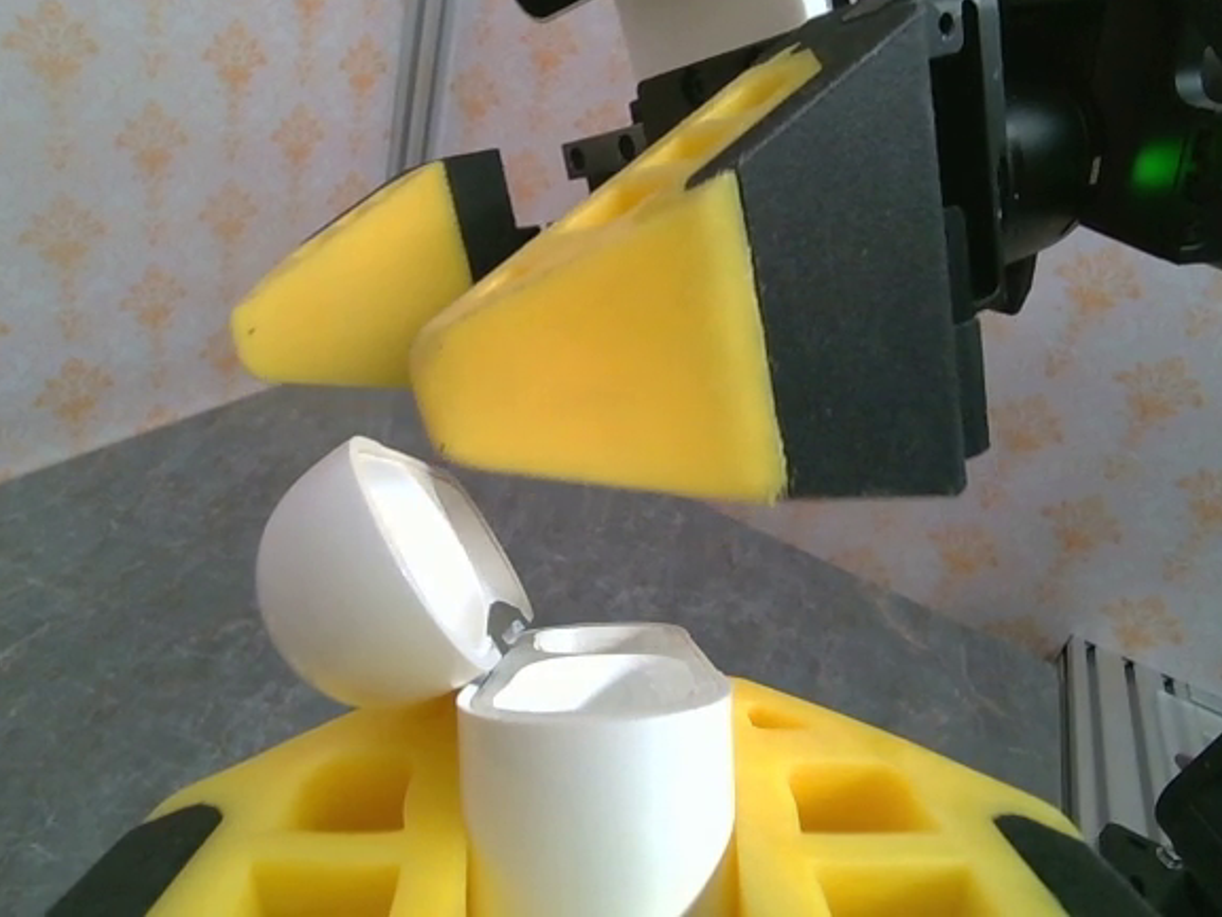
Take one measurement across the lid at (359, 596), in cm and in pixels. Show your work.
Physical span ~ 2.2 cm
Opposite edges: (280, 652), (479, 513)
Span in the image = sqrt((479 - 280)**2 + (652 - 513)**2) = 243 px
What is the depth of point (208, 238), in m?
0.687
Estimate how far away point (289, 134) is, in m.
0.720
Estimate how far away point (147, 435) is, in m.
0.664
